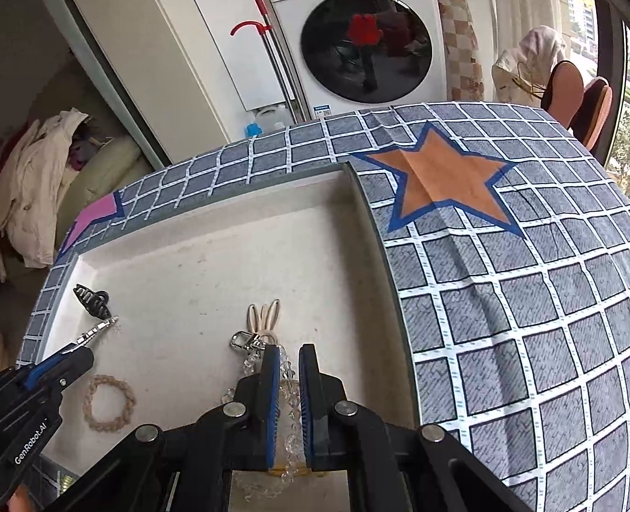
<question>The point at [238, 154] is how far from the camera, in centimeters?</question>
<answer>31.1 centimeters</answer>
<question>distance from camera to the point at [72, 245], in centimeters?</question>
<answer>32.4 centimeters</answer>
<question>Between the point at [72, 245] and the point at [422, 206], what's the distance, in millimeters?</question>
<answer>470 millimeters</answer>
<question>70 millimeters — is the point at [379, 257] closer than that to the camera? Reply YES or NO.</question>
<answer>NO</answer>
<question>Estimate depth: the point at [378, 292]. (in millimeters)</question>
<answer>161 millimeters</answer>
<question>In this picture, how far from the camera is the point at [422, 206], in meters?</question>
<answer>0.201 meters</answer>
